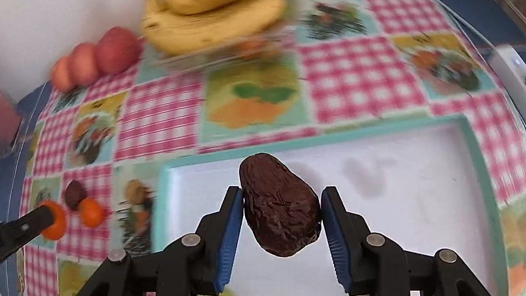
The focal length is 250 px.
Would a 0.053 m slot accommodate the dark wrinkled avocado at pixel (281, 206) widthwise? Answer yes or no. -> yes
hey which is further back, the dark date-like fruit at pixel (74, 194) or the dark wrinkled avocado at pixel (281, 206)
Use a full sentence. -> For the dark date-like fruit at pixel (74, 194) versus the dark wrinkled avocado at pixel (281, 206), the deeper object is the dark date-like fruit.
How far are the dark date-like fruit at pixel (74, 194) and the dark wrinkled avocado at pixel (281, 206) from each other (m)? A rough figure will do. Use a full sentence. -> The dark wrinkled avocado at pixel (281, 206) lies at a distance from the dark date-like fruit at pixel (74, 194) of about 0.28 m.
